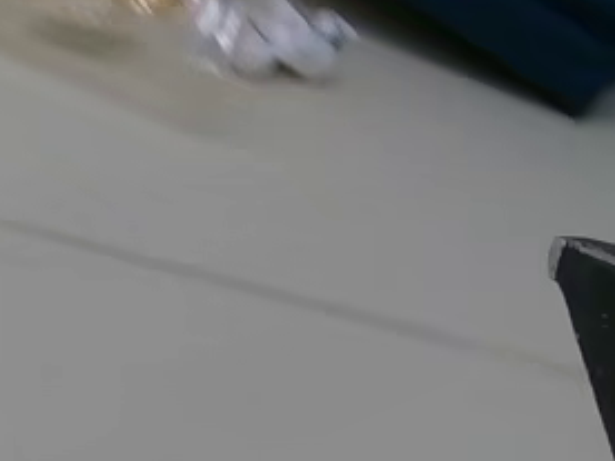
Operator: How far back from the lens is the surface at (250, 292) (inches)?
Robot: 11.0 inches.
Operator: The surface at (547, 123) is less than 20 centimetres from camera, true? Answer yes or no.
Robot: No.
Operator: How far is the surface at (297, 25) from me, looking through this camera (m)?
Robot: 0.394 metres.
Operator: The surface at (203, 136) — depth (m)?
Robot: 0.342 metres.
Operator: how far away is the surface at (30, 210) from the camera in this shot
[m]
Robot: 0.271 metres.
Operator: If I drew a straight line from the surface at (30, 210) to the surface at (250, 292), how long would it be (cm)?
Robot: 7.5 centimetres.
